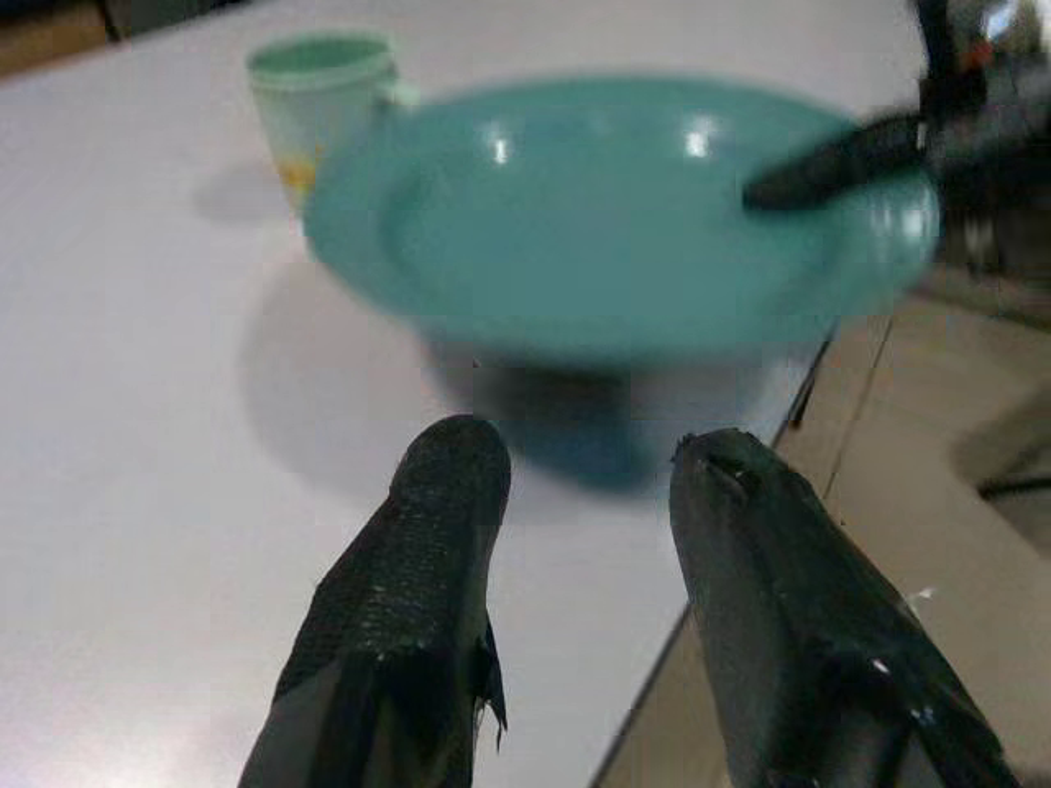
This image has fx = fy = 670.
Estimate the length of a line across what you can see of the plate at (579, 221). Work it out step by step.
True size ≈ 22.5 cm
Edges: (304, 221), (938, 221)
Apparent size = 938 - 304 = 634 px
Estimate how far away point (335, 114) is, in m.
0.329
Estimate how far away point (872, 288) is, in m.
0.212
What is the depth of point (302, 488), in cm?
24.0
